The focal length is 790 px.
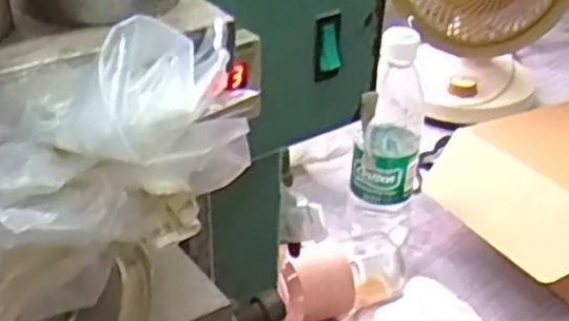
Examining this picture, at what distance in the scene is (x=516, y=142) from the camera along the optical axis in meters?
1.047

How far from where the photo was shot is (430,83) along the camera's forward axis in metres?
1.041

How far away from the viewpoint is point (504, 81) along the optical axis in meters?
1.062

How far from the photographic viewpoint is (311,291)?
2.206 ft

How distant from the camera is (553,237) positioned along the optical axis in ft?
2.358

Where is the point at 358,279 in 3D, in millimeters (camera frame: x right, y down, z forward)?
(73, 116, 764)

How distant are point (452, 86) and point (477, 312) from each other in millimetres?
402

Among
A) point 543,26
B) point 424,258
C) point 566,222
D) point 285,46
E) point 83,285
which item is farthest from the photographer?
point 543,26

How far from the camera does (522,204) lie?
74.7 centimetres

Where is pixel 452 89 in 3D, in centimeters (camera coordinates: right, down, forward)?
(22.4, -9.5, 104.1)

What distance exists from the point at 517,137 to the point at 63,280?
3.041ft

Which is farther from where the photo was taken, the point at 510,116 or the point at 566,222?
the point at 510,116

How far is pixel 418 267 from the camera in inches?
31.39

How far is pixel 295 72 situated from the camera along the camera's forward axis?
1.135 ft

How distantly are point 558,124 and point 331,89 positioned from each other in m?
0.723

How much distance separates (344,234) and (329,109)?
1.466 ft

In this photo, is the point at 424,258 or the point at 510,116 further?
the point at 510,116

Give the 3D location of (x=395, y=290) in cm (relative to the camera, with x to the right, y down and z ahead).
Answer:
(10.6, 12.4, 73.9)

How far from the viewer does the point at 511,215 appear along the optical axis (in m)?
0.749

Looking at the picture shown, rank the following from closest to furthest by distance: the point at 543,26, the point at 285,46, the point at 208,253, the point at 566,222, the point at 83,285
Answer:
the point at 83,285 < the point at 285,46 < the point at 208,253 < the point at 566,222 < the point at 543,26

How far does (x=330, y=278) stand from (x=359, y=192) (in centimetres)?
12.9

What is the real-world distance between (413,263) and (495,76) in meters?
0.381

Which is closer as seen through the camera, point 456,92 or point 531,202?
point 531,202
